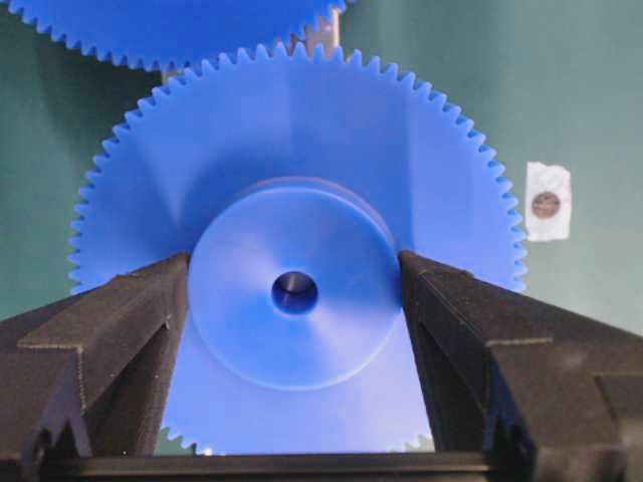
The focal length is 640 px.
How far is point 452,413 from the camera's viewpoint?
12.7 centimetres

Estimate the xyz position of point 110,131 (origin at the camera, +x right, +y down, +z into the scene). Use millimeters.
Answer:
(-81, -43, 258)

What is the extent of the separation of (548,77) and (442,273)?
143 millimetres

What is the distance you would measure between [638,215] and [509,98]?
0.238ft

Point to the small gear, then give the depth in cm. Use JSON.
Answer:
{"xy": [294, 290], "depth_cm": 16.6}

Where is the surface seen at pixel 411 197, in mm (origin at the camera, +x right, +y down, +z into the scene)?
(26, -10, 165)

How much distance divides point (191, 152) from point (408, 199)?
2.24 inches

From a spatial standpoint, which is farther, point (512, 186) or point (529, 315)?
point (512, 186)

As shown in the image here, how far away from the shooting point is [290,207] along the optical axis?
0.495 feet

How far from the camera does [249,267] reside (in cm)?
15.5

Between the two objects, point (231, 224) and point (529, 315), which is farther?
point (231, 224)

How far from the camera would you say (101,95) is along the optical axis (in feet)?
0.833

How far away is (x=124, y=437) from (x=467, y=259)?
0.313 ft

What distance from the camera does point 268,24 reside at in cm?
19.8

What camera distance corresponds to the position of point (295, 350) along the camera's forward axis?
0.526ft

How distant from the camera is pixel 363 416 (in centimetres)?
17.3

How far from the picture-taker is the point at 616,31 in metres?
0.239

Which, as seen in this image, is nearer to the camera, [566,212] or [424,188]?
[424,188]
